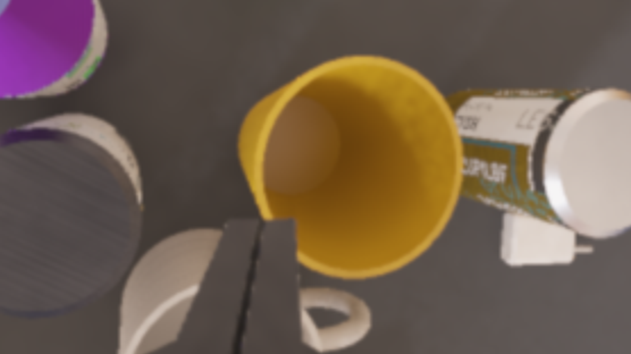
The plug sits 309 mm from the gripper's fingertips.
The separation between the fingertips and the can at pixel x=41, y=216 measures 111 mm.
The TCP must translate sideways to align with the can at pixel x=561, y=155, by 116 mm right.
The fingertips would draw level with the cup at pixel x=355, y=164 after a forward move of 206 mm.
